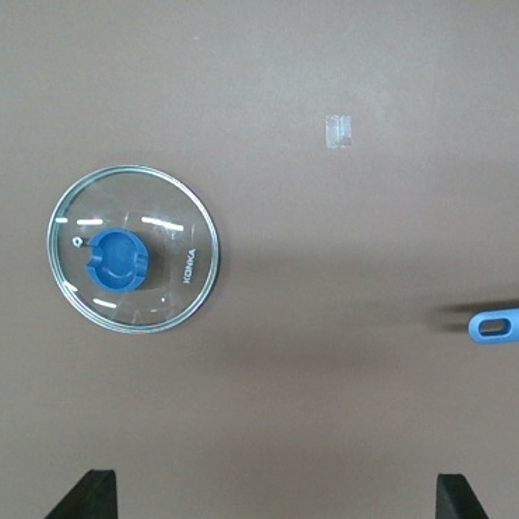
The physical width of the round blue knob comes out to 5.2 cm.
